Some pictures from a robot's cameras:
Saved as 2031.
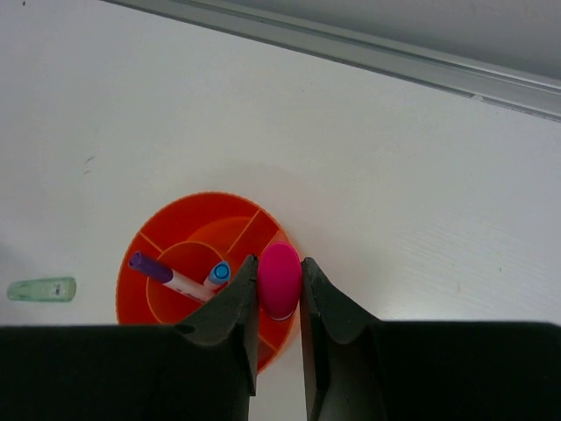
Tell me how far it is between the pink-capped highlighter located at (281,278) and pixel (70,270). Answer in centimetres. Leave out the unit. 37.3
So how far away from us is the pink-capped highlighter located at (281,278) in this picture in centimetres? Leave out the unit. 12.1
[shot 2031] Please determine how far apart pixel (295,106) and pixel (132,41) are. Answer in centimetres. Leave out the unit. 25.8
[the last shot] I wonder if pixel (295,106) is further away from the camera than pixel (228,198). Yes
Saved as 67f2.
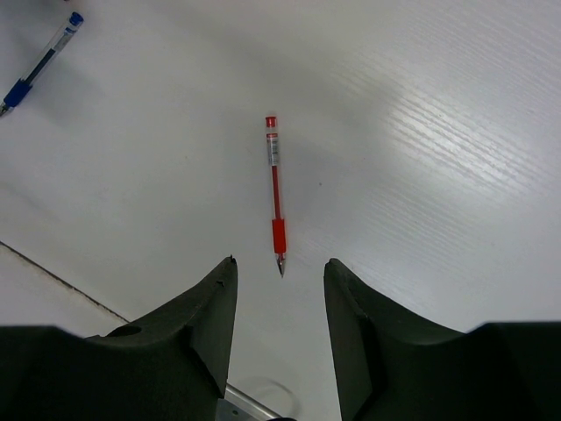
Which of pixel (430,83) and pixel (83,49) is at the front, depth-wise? pixel (430,83)
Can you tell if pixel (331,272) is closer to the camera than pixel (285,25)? Yes
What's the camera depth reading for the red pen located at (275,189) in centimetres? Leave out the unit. 28.6
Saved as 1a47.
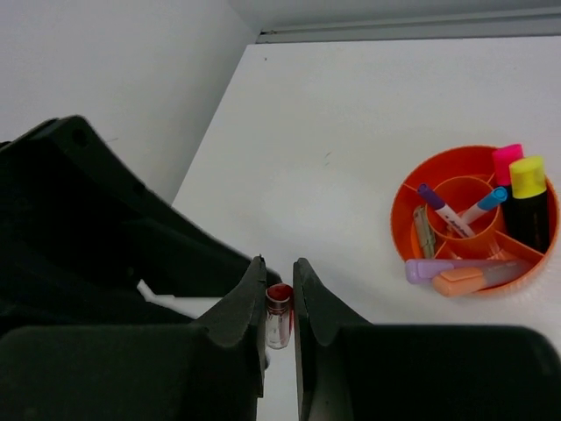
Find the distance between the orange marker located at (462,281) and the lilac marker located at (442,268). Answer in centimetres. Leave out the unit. 2.2
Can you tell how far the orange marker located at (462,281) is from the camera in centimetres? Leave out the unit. 29.8
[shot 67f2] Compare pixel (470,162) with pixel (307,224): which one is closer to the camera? pixel (470,162)
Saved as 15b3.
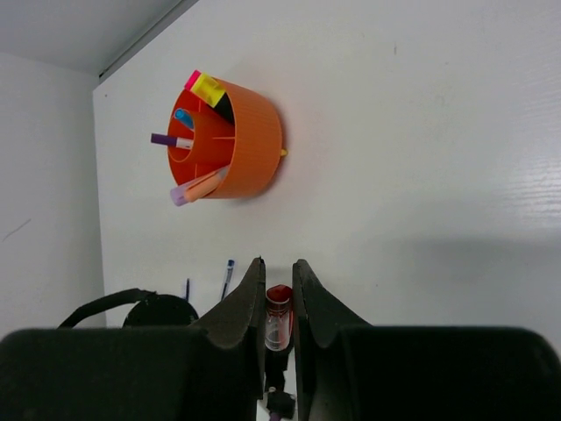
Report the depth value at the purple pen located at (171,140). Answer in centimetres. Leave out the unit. 41.7
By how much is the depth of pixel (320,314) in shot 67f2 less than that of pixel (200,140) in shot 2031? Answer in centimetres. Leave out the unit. 8.8
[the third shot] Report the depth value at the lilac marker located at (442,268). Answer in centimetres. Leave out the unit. 31.6
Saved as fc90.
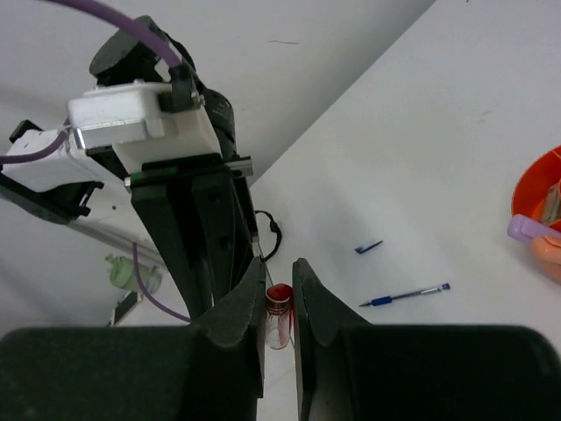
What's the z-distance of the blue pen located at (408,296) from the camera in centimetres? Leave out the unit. 49.0
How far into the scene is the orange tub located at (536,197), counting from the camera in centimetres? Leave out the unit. 38.7
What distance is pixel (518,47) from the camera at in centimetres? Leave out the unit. 56.3
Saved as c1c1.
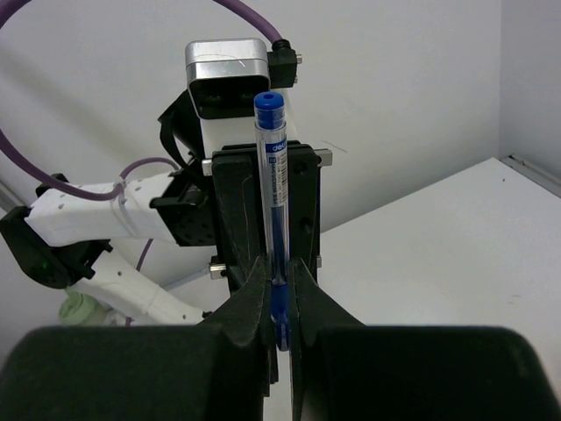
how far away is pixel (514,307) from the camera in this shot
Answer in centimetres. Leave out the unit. 56.8
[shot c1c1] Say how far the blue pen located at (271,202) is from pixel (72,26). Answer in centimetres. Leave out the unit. 68.5
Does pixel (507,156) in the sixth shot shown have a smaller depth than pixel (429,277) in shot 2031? No
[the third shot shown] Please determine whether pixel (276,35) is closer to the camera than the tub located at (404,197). No
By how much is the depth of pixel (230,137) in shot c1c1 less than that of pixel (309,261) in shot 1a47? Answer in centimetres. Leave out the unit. 31.9
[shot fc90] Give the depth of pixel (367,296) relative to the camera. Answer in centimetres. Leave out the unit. 53.5
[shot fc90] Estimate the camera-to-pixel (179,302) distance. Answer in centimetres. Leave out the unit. 88.5
